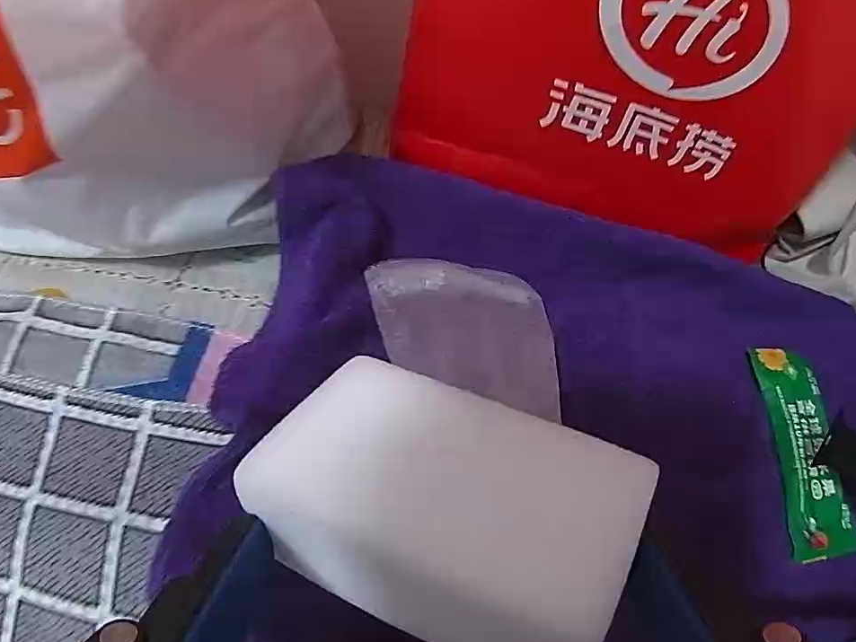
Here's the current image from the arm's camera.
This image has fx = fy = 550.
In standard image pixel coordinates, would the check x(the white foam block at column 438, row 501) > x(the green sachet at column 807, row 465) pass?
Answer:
no
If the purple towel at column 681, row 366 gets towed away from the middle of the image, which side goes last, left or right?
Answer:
left
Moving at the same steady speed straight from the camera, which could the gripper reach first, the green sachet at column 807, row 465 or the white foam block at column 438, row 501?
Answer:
the white foam block
